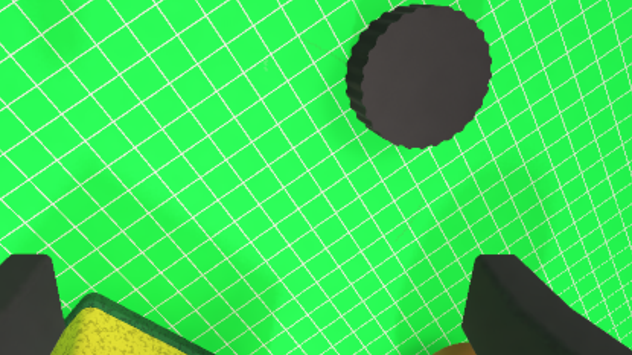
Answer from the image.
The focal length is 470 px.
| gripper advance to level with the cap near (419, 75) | 48 millimetres |
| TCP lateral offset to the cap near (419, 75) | right by 43 millimetres |
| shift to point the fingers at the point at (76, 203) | left by 52 millimetres, then up by 2 millimetres |
